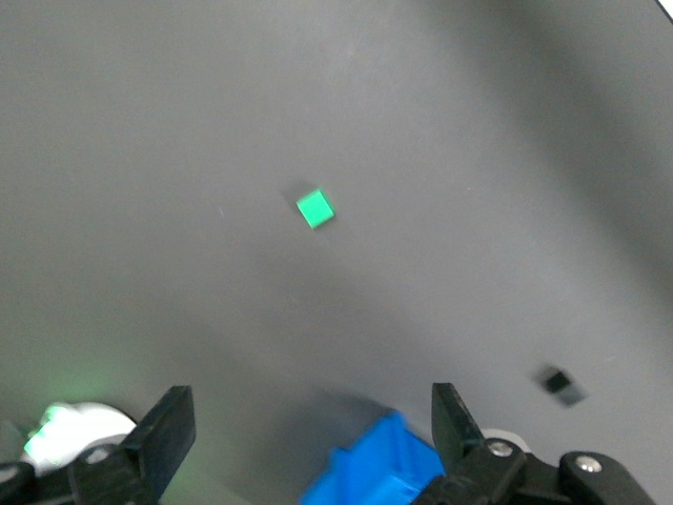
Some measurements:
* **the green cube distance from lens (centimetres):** 55
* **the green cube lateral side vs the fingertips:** left
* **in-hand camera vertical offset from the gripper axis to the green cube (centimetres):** up 10
